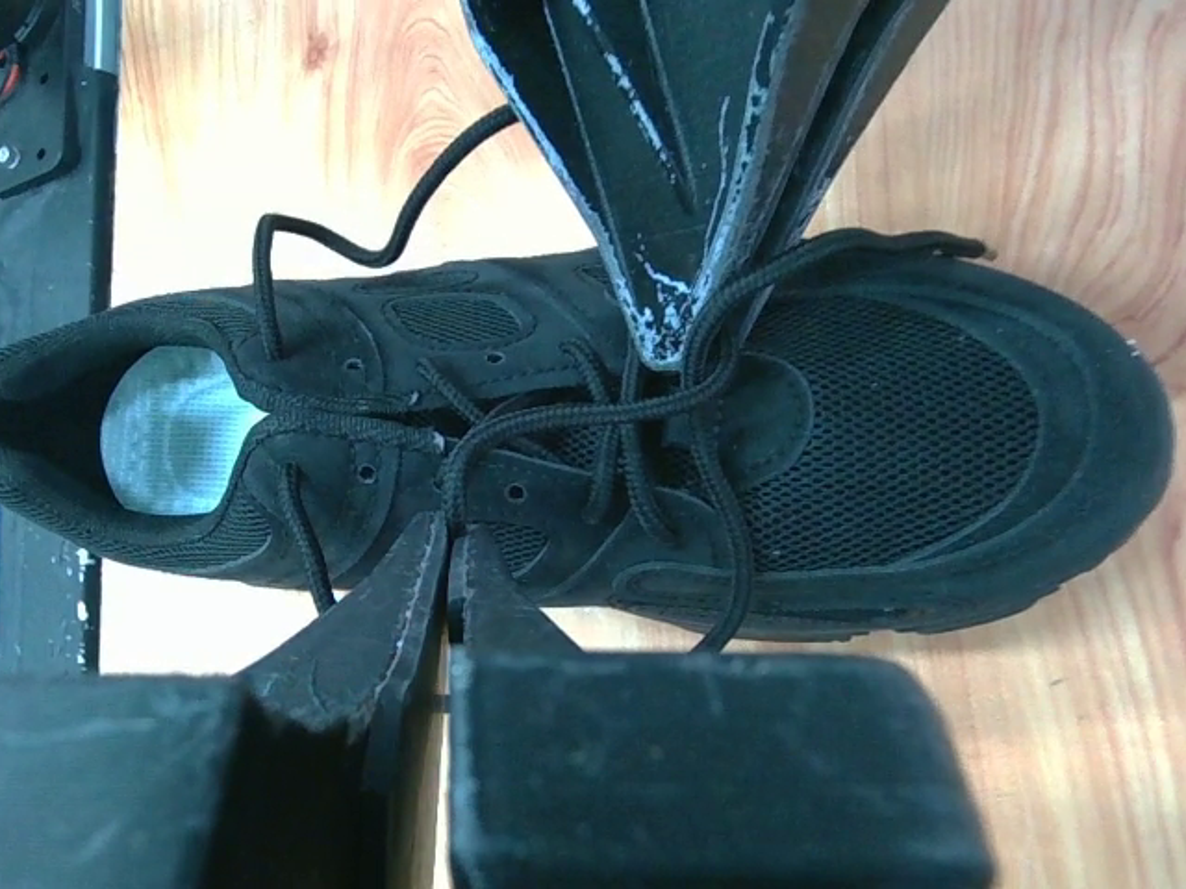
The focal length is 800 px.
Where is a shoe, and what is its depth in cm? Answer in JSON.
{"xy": [888, 463], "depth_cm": 14.7}
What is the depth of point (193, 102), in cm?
34.6
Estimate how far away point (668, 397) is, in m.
0.154
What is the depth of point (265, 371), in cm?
16.3
